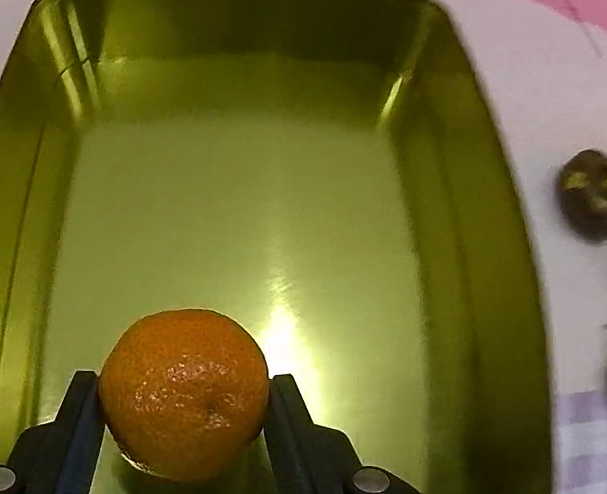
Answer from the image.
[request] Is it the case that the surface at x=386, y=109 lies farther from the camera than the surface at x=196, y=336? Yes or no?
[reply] yes
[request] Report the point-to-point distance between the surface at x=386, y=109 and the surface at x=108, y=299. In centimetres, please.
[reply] 15 cm
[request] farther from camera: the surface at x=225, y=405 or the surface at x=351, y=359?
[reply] the surface at x=351, y=359
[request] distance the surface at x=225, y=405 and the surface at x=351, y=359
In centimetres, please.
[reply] 8 cm
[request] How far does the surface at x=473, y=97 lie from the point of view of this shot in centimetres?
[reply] 18 cm
